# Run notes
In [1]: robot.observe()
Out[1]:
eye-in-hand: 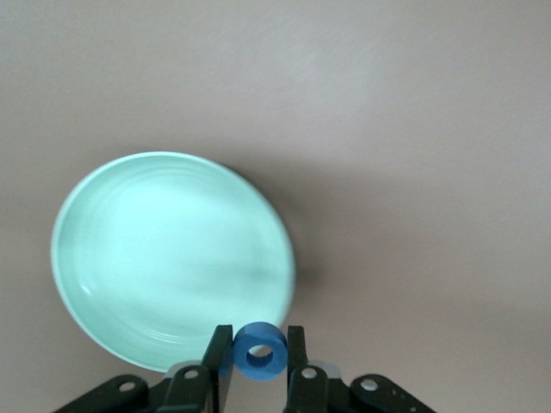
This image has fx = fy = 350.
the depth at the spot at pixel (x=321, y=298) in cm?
31.5
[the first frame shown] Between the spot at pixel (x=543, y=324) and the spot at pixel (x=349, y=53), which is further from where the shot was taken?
spot at pixel (x=543, y=324)
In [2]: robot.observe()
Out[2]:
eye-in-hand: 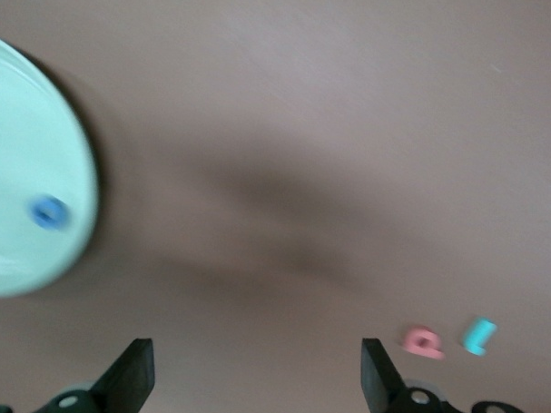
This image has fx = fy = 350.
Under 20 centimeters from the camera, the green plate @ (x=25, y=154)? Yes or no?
No.
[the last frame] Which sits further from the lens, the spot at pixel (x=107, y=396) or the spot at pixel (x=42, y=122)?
spot at pixel (x=42, y=122)
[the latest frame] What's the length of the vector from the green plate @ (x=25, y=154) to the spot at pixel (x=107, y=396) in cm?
22.7
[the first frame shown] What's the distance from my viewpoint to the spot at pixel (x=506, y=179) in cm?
28.3
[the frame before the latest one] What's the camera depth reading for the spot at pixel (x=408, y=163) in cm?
28.3
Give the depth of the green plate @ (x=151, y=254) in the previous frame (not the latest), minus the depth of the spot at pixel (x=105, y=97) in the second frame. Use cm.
4.5
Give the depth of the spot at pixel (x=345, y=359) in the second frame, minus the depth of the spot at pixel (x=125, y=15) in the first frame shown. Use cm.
4.8
